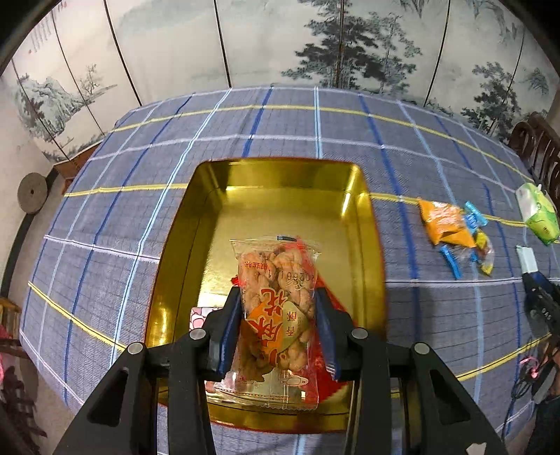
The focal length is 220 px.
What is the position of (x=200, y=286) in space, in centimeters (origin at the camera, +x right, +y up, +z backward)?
(-7.8, -4.7, -19.8)

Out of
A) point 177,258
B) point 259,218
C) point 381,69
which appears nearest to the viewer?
point 177,258

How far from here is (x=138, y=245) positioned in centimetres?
22.5

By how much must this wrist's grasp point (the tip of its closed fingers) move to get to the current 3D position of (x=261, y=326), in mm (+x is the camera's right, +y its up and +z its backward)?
(-8, -8, 32)

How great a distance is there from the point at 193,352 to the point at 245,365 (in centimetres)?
4.0

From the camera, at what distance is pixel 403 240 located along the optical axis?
21.1 cm

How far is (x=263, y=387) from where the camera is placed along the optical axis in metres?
0.094

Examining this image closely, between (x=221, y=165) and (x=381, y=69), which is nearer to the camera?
(x=221, y=165)

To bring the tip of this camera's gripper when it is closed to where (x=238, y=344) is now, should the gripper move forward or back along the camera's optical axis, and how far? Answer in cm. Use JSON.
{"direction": "back", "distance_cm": 3.3}

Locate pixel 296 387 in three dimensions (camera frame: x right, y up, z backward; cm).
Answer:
(0.9, -7.9, -9.3)

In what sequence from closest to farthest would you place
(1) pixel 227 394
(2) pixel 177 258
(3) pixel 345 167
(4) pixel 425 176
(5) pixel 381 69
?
1. (1) pixel 227 394
2. (2) pixel 177 258
3. (3) pixel 345 167
4. (4) pixel 425 176
5. (5) pixel 381 69

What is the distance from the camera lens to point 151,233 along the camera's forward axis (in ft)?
0.761

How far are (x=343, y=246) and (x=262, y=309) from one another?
13.7 cm

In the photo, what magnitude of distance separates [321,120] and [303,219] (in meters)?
0.215

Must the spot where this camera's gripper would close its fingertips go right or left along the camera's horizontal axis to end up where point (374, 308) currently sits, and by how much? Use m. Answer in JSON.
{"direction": "right", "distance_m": 0.076}

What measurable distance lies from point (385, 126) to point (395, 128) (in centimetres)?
2.2

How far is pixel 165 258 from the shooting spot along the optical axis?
0.162 meters

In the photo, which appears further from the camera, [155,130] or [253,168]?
[155,130]

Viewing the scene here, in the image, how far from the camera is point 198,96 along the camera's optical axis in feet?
1.402

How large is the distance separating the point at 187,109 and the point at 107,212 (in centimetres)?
29.1

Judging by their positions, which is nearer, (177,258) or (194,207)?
(177,258)

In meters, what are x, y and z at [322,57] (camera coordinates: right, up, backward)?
(0.175, 0.735, -0.638)

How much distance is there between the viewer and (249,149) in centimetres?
29.5

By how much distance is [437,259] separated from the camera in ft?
0.645

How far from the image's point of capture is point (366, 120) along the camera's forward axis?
1.094 ft

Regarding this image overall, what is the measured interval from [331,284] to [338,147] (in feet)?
0.670

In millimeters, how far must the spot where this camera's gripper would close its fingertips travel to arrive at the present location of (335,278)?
86
